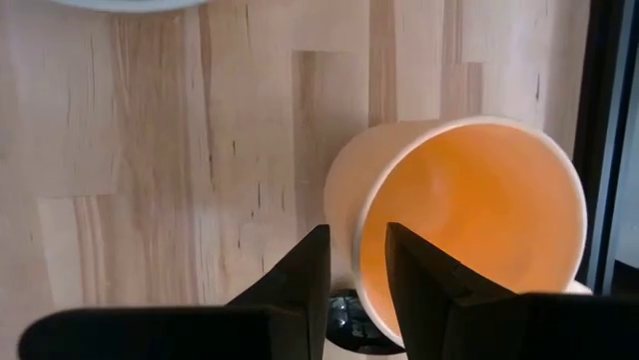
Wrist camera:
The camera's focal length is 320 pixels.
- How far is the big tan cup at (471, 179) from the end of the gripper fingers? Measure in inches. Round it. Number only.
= 3
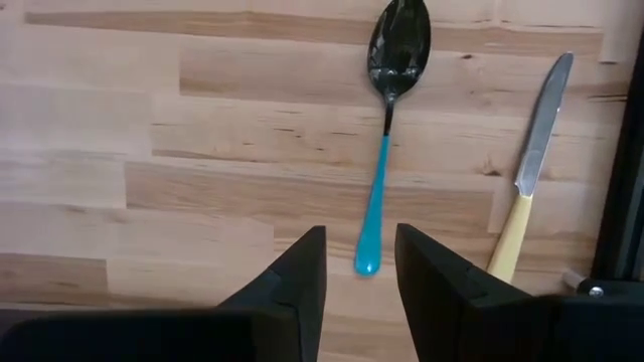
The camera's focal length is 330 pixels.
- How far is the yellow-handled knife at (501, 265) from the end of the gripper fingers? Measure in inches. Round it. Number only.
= 8
